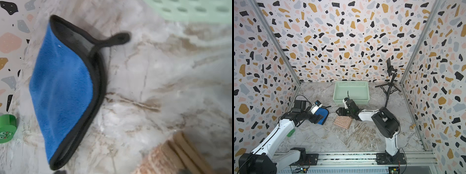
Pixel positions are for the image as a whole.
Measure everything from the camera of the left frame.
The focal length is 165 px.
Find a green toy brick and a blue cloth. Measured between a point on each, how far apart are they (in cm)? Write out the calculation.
Green toy brick: pixel (4, 128), depth ≈ 37.1 cm
Blue cloth: pixel (63, 91), depth ≈ 23.2 cm
Gap across the image ≈ 20.2 cm
Depth gap = 37.1 - 23.2 = 13.9 cm
Total distance = sqrt(gap across the image^2 + depth gap^2) = sqrt(20.2^2 + 13.9^2) = 24.5 cm
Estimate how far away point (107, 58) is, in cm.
21.8
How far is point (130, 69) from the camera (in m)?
0.188
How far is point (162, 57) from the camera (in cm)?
16.2
